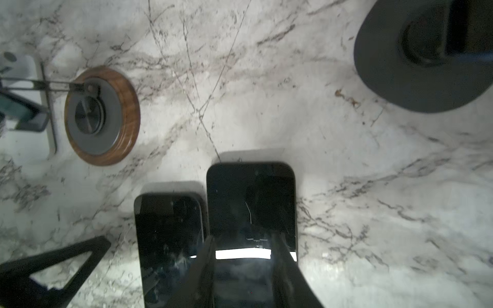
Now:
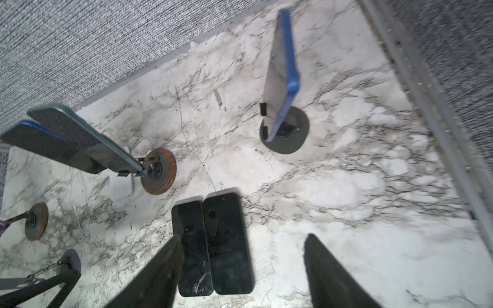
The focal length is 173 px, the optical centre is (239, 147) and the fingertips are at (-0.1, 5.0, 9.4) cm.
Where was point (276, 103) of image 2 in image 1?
out of view
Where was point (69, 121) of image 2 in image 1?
out of view
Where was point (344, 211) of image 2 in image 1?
out of view
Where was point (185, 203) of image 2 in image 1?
[164, 195]
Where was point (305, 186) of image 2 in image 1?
[464, 201]
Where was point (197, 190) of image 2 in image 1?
[185, 169]
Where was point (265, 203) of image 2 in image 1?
[344, 220]
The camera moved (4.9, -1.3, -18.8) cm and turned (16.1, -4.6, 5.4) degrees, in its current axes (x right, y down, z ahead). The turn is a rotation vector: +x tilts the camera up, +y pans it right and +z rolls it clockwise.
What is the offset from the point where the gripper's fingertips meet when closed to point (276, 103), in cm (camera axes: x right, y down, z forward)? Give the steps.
Same point in image 1: out of view, so can't triangulate
Estimated depth ≈ 16.2 cm
Right of the camera ≈ 3.5 cm
Down from the camera ≈ -3.8 cm
Offset = (right, down, depth) - fingertips = (3.5, -3.8, 16.2) - (-0.1, 5.0, 9.4) = (3.6, -8.8, 6.8) cm
Would closing now pinch that exact spot? no
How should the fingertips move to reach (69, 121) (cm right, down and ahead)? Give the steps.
Same point in image 1: out of view, so can't triangulate
Estimated depth ≈ 21.5 cm
Right of the camera = (x - centre x) * depth / focal length = (69 - 239) * 21.5 / 173 = -21.1 cm
Down from the camera = (y - centre y) * depth / focal length = (121 - 147) * 21.5 / 173 = -3.2 cm
Offset = (right, down, depth) - fingertips = (-21.1, -3.2, 21.5) - (-0.1, 5.0, 9.4) = (-21.0, -8.2, 12.1) cm
Would closing now pinch that exact spot? no
